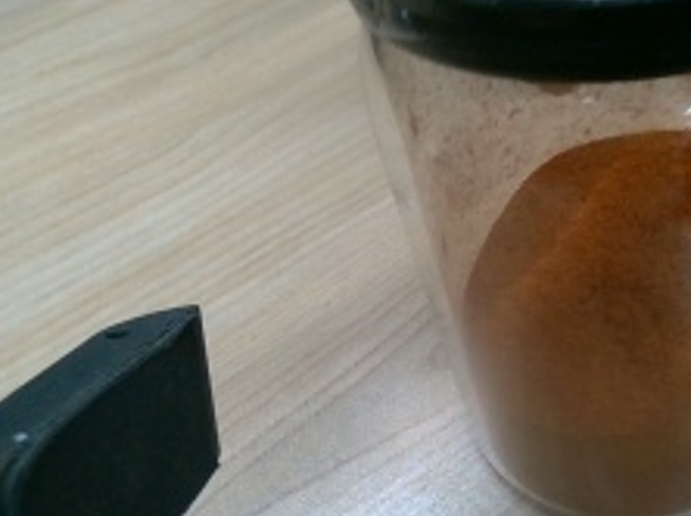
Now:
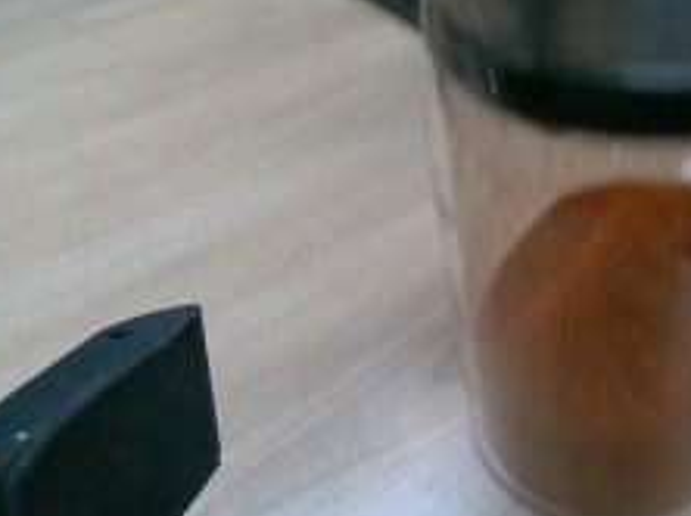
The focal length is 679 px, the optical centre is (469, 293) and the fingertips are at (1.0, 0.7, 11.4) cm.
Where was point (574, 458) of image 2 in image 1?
[574, 455]
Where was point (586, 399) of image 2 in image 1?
[584, 390]
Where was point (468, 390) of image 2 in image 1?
[457, 381]
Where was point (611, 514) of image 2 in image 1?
[620, 513]
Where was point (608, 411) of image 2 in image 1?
[609, 403]
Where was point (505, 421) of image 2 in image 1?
[498, 416]
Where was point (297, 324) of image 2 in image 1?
[285, 313]
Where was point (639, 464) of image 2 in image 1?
[647, 459]
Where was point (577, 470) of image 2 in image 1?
[578, 469]
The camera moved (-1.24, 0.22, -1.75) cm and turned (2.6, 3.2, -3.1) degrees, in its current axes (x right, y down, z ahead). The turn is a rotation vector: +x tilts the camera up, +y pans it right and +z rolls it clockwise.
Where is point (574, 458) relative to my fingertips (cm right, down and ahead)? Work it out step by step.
In image 1: (574, 455)
Lens distortion: small
With the camera's turn undone = (574, 455) rotated by (-2.6, -3.2, 3.1) degrees = (527, 491)
Parallax in x = 527 - 574 = -47 px
Pixels from centre = 527 - 469 = 58 px
Depth = (focal length * move right - pixels from centre * move ahead) / parallax = (679 * (-1.24) - 58 * (-1.75)) / (-47) = (-841.96 - (-101.5)) / (-47) = -740.46 / (-47) = 15.8 cm
Right of the camera = (x - centre x) * depth / focal length = (574 - 469) * 15.8 / 679 = 2.4 cm
Down from the camera = (y - centre y) * depth / focal length = (458 - 293) * 15.8 / 679 = 3.8 cm
From the fingertips = (right, down, depth) - fingertips = (2.4, 3.8, 15.8) - (1.0, 0.7, 11.4) = (1.4, 3.1, 4.4) cm
Between the fingers? no
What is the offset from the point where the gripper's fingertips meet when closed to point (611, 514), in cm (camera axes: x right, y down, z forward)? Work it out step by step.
In image 1: (620, 513)
Lens distortion: small
With the camera's turn undone = (620, 513) rotated by (-2.6, -3.2, 3.1) degrees = (570, 552)
Parallax in x = 570 - 611 = -41 px
Pixels from centre = 570 - 469 = 101 px
Depth = (focal length * move right - pixels from centre * move ahead) / parallax = (679 * (-1.24) - 101 * (-1.75)) / (-41) = (-841.96 - (-176.75)) / (-41) = -665.21 / (-41) = 16.2 cm
Right of the camera = (x - centre x) * depth / focal length = (611 - 469) * 16.2 / 679 = 3.4 cm
Down from the camera = (y - centre y) * depth / focal length = (514 - 293) * 16.2 / 679 = 5.3 cm
From the fingertips = (right, down, depth) - fingertips = (3.4, 5.3, 16.2) - (1.0, 0.7, 11.4) = (2.4, 4.6, 4.8) cm
Between the fingers? no
